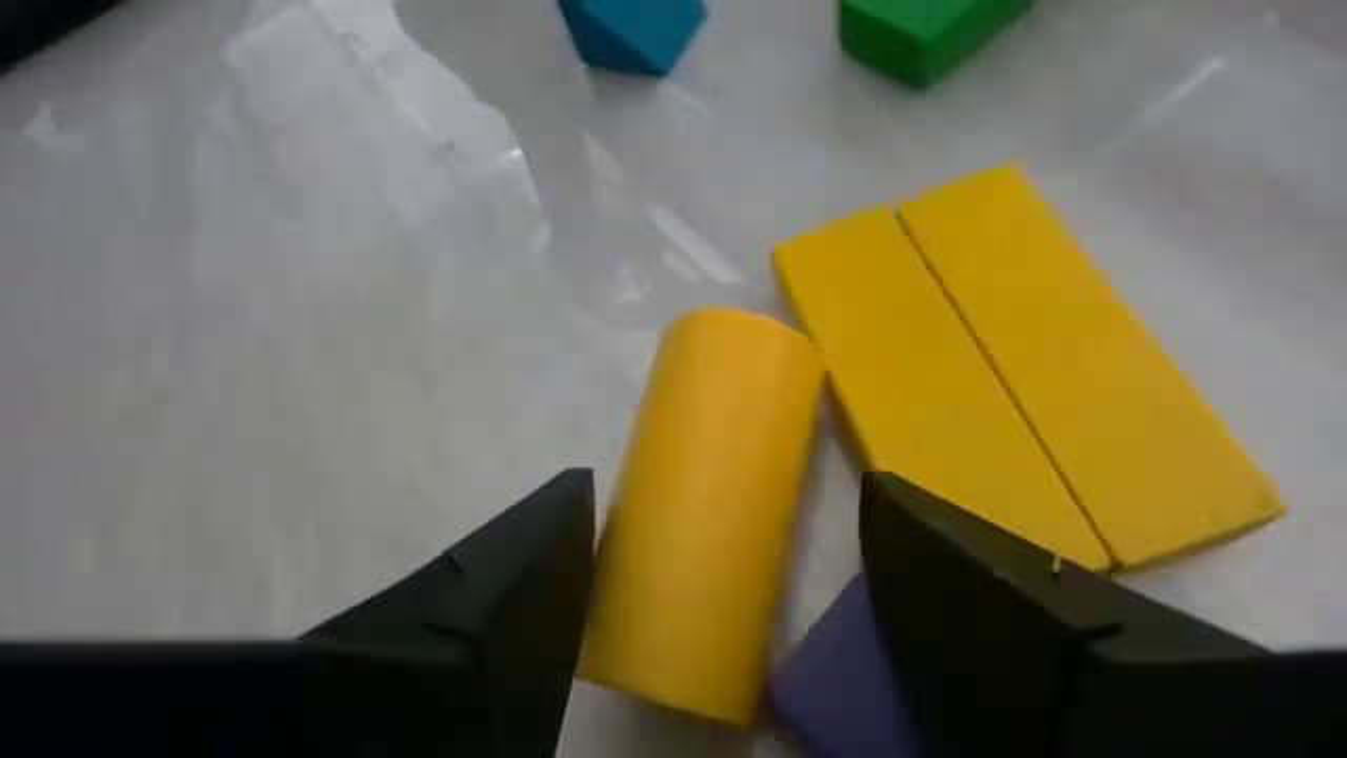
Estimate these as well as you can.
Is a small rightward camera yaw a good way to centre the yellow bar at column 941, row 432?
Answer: yes
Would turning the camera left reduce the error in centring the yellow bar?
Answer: no
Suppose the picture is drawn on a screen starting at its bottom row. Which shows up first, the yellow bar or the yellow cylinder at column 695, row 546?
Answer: the yellow cylinder
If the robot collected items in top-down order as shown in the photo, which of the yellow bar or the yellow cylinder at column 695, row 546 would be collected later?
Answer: the yellow cylinder
